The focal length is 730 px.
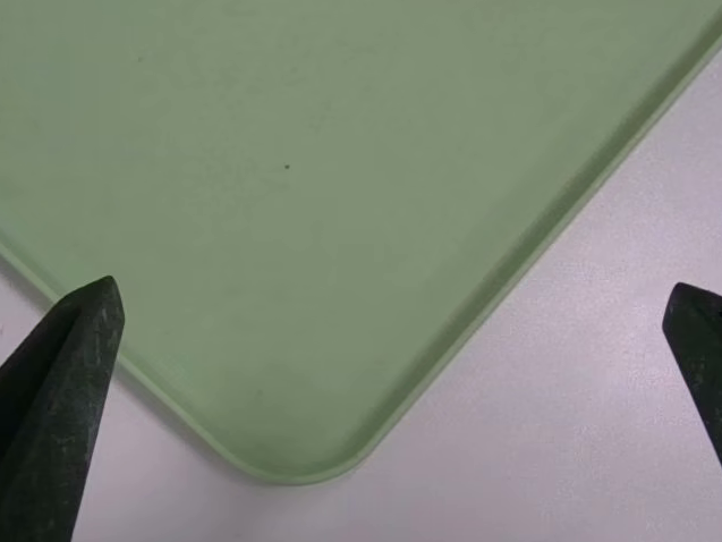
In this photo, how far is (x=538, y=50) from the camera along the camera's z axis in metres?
0.28

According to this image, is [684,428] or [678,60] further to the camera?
[678,60]

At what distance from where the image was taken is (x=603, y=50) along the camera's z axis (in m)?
0.28

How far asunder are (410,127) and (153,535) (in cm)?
16.9

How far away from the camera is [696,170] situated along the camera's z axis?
282mm

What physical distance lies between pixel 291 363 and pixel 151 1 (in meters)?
0.14

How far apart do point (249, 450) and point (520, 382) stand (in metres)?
0.10

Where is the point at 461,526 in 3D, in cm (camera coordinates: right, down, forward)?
(3.5, 8.9, 24.9)

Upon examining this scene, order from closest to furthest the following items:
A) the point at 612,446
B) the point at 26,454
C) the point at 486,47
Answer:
the point at 26,454
the point at 612,446
the point at 486,47

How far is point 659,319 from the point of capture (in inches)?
10.62

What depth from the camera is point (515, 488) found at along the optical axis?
0.831ft

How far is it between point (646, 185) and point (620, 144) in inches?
0.71

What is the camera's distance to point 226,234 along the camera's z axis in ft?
0.84

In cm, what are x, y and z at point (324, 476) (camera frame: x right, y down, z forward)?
(-1.2, 6.9, 24.0)

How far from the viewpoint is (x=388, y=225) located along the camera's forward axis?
0.866 feet

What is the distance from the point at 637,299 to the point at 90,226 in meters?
0.20

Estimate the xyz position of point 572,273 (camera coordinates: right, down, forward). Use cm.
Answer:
(7.7, 0.2, 26.9)

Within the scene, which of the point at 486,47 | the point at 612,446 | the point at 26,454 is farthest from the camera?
the point at 486,47

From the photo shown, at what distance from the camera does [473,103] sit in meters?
0.28

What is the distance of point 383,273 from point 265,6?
0.353 ft

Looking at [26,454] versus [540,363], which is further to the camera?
[540,363]

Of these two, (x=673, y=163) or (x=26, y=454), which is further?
(x=673, y=163)

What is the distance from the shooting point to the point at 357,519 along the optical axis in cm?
24.6
